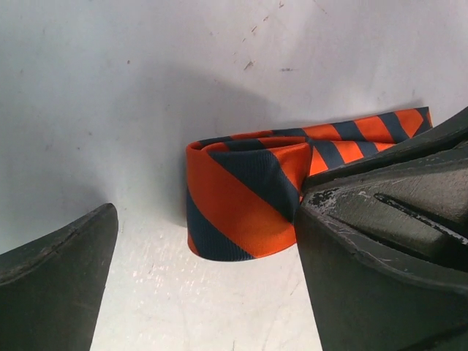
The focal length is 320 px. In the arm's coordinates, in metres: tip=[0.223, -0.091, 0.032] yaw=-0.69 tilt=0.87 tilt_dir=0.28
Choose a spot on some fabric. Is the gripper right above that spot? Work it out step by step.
Fabric: at (249, 168)
Spot straight below the gripper: (202, 213)
Offset right in the picture ≈ 0.010 m
Offset up in the picture ≈ 0.024 m
Picture right, in the arm's axes = (cos(yaw), sin(yaw)) = (cos(-0.69), sin(-0.69)) = (0.771, -0.637)
Picture up, in the arm's axes = (-sin(yaw), cos(yaw)) = (0.637, 0.771)
Move = offset right · picture right + offset up · picture up = 0.010 · (0.771, -0.637) + 0.024 · (0.637, 0.771) = (0.023, 0.012) m
Goal = tip + move = (0.223, -0.091) + (0.023, 0.012) = (0.246, -0.079) m
Distance to move = √(0.023² + 0.012²) = 0.026 m
Lined up (within 0.02 m)? 0.026 ≥ 0.02, so no
